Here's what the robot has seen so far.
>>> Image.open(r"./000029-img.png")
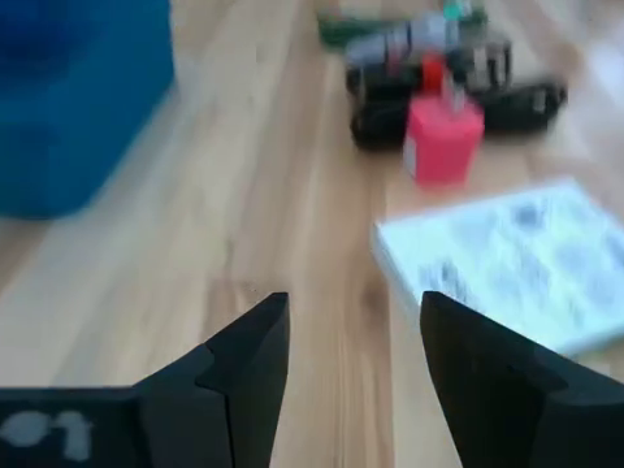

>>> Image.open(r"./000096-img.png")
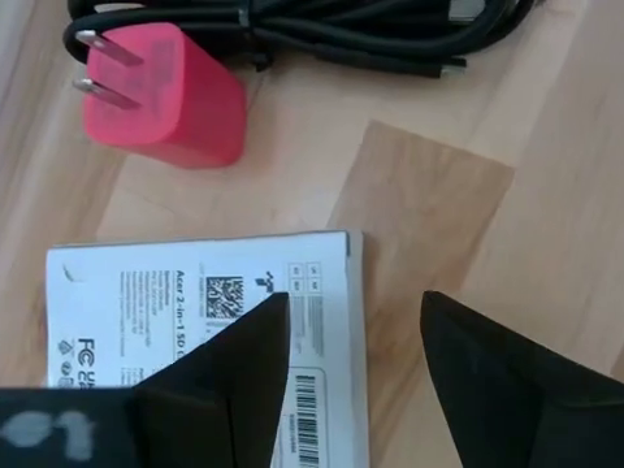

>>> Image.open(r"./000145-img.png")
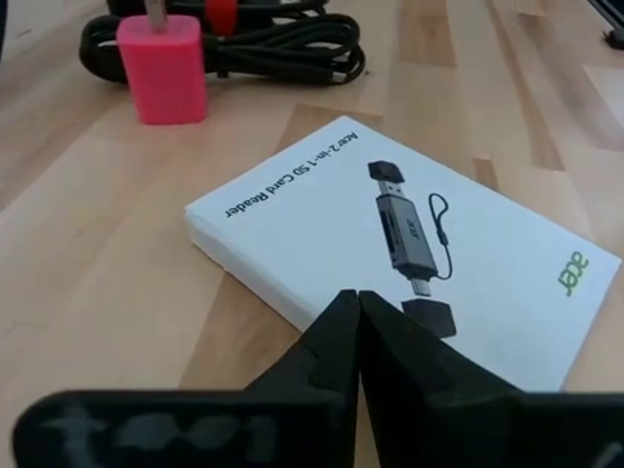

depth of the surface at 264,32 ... 23.2 cm
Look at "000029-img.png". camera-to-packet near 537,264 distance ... 18.7 cm
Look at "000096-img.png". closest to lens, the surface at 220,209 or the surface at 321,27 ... the surface at 321,27
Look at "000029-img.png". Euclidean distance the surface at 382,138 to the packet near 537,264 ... 11.6 cm
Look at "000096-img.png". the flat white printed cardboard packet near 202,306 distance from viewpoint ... 13.1 cm
